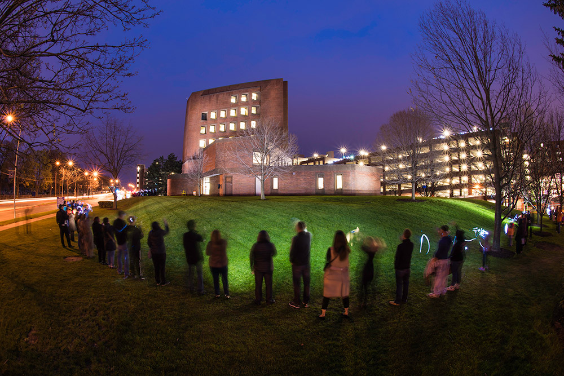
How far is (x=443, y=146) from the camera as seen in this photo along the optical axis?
6181 cm

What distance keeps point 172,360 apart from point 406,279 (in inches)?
230

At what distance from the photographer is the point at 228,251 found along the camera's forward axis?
12.0m

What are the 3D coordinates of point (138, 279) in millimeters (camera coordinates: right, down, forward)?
(-4718, 3022, 9133)

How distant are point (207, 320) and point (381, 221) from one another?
44.8 feet

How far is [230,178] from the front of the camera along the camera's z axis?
39500 mm

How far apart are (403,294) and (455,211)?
60.9 ft

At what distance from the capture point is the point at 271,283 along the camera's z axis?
727 centimetres

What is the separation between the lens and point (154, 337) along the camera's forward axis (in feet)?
19.1

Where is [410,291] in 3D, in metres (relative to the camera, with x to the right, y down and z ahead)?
(3.89, 3.13, 8.41)

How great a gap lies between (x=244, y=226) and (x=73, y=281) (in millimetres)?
8077

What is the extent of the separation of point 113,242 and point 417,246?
13610 millimetres

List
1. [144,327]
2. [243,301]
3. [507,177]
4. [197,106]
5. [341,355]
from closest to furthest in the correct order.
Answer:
[341,355] < [144,327] < [243,301] < [507,177] < [197,106]

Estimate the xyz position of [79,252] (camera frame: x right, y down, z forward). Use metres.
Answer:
(-9.24, 2.94, 12.70)

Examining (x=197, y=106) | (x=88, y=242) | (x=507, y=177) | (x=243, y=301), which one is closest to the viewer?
(x=243, y=301)

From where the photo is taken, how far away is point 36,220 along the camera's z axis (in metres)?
22.9

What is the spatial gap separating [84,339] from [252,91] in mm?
56579

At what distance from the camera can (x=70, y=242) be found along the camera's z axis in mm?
13516

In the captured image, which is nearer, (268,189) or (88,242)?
(88,242)

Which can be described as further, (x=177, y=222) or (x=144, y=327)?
(x=177, y=222)

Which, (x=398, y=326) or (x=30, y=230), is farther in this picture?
(x=30, y=230)

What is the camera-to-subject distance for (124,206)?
31.0 m

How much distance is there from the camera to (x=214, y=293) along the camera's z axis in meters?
8.06
